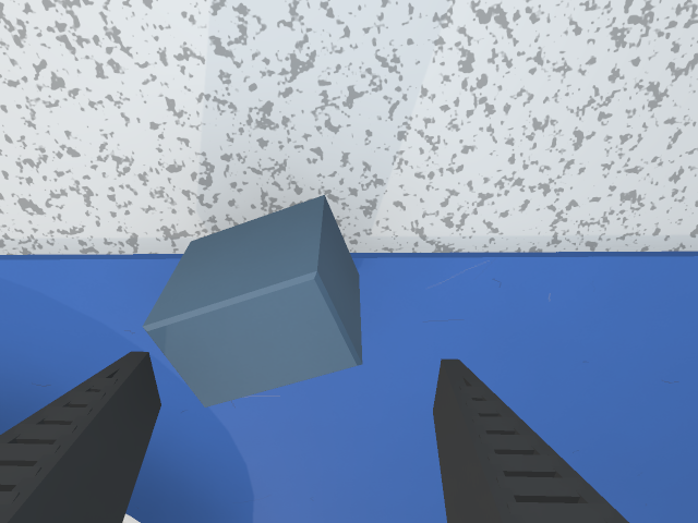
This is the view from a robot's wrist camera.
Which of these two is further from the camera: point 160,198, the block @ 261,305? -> Point 160,198
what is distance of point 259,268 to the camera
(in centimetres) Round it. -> Approx. 10 centimetres
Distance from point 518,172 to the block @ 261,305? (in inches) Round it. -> Approx. 3 inches
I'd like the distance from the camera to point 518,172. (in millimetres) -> Approx. 124 millimetres
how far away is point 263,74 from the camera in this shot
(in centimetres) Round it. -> Approx. 11 centimetres
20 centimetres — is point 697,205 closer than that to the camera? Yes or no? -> Yes
